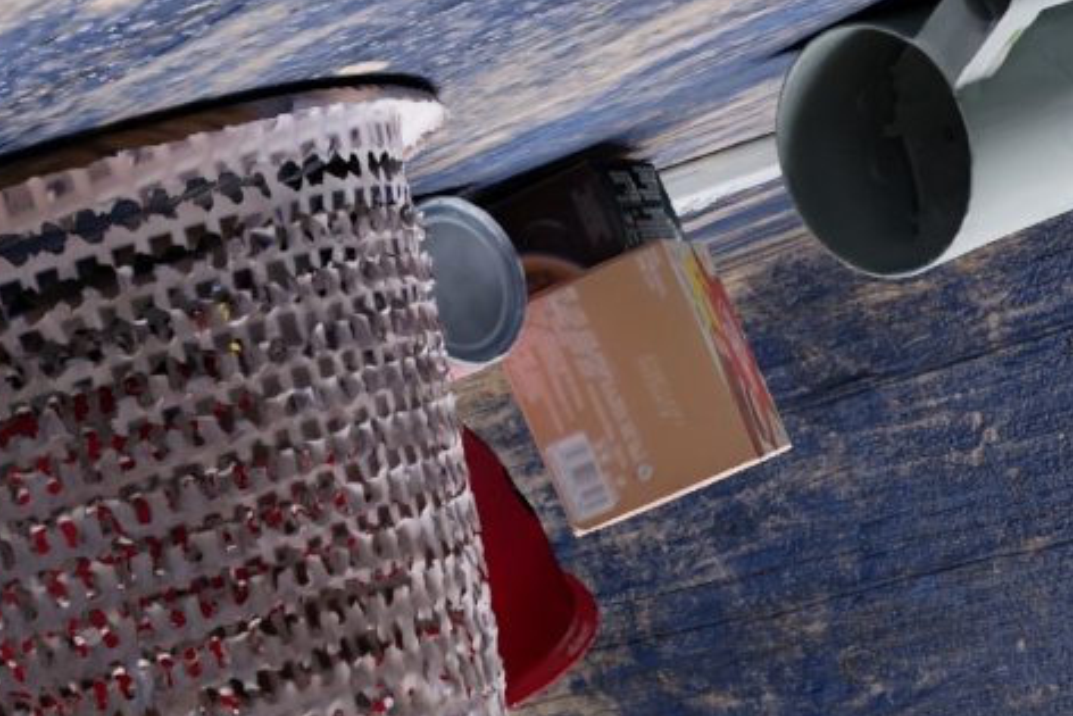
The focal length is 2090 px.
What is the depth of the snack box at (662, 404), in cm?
82.4
